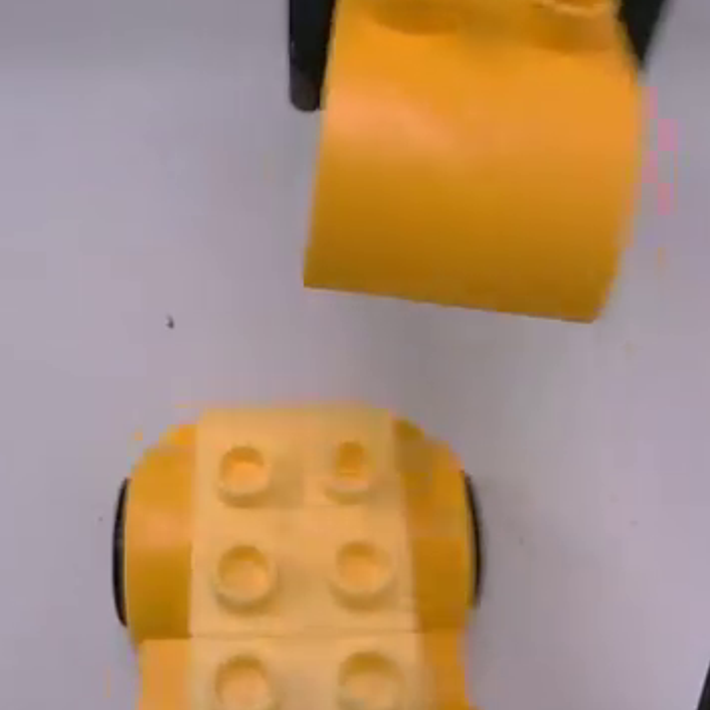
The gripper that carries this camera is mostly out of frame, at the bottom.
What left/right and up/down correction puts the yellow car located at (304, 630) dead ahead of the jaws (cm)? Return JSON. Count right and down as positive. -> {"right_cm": -0.1, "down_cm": 0.0}
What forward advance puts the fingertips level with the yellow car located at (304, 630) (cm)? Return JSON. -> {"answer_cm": 1.3}
